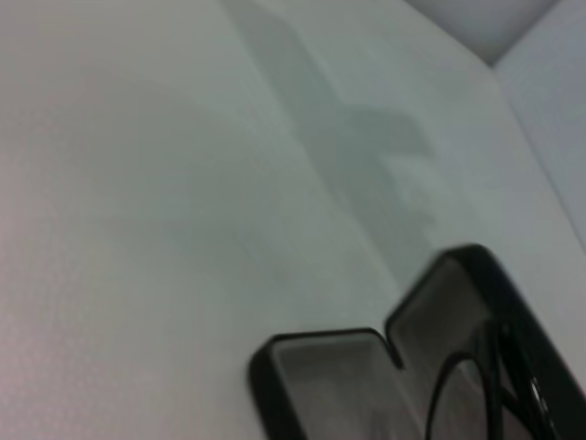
**Question:** which one closer to camera, the spot at pixel (152, 34) or the spot at pixel (87, 327)?
**Answer:** spot at pixel (87, 327)

**Question:** Camera distance of the spot at pixel (16, 38) (m)? Roughly is fine. Number only.
**Answer:** 0.23

**Question:** Figure out whether the spot at pixel (560, 62) or the spot at pixel (38, 375) is nearer the camera.
**Answer:** spot at pixel (38, 375)

**Question:** How far away from the viewer does the spot at pixel (425, 77) sit (m)? Roughly is fine. Number only.
**Answer:** 0.46

